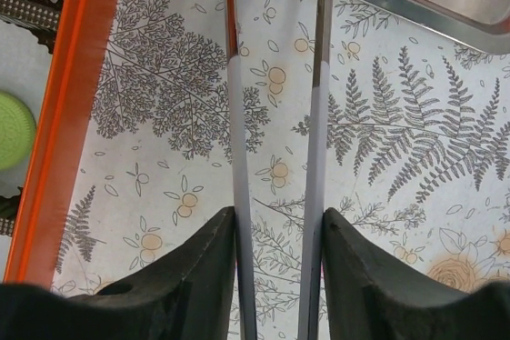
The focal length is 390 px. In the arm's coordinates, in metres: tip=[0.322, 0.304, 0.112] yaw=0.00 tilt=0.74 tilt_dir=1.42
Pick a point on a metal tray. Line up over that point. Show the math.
Metal tray: pixel (487, 8)
Spot straight below the gripper: (258, 172)
Error right in the picture ~ 0.153 m
Error up in the picture ~ 0.106 m
Picture right, in the arm's axes = (cos(yaw), sin(yaw)) = (cos(0.00), sin(0.00)) = (1.000, 0.000)
Picture up, in the arm's axes = (-sin(yaw), cos(yaw)) = (0.000, 1.000)
Move = error right * picture right + error up * picture up = 0.153 * (1.000, 0.000) + 0.106 * (0.000, 1.000) = (0.153, 0.106) m
Target = tip + move = (0.322, 0.304) + (0.153, 0.106) = (0.475, 0.410) m
Distance to move = sqrt(0.153**2 + 0.106**2) = 0.186 m
Lined up to begin with (within 0.02 m)? 0.186 >= 0.02, so no
